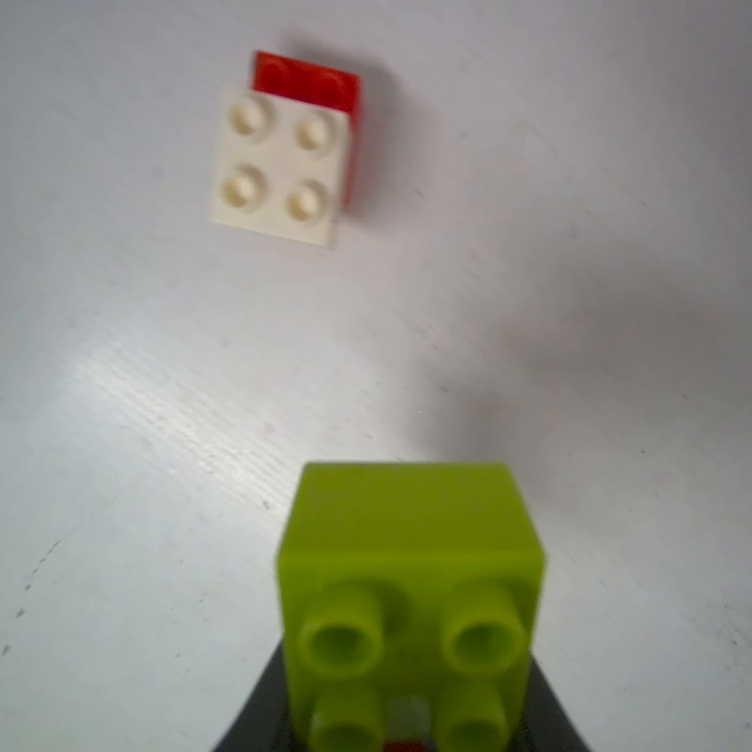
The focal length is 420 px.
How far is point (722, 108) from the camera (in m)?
0.145
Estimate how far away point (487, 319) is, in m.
0.155
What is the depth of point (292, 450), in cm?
16.2
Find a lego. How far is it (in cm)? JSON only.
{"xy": [284, 139], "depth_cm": 10.7}
